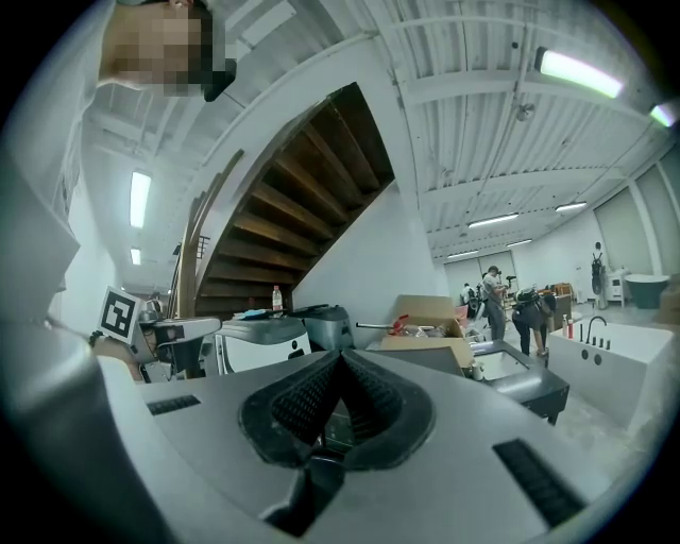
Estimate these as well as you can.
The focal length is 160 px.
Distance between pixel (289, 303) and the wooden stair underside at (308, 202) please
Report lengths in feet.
4.8 feet.
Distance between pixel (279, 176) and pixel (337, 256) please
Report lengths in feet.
3.7 feet.
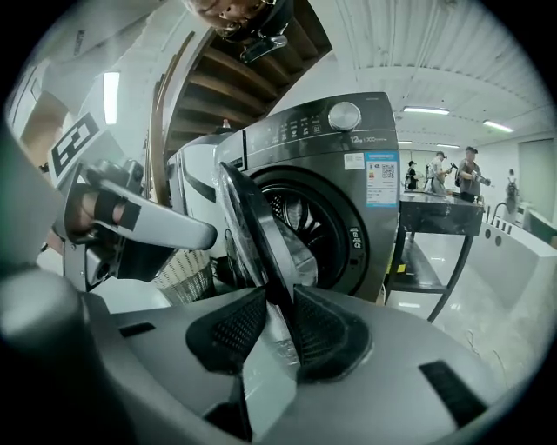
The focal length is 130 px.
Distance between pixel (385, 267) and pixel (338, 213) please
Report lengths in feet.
0.6 feet.
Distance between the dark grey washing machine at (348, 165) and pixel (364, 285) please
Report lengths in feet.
1.0 feet.
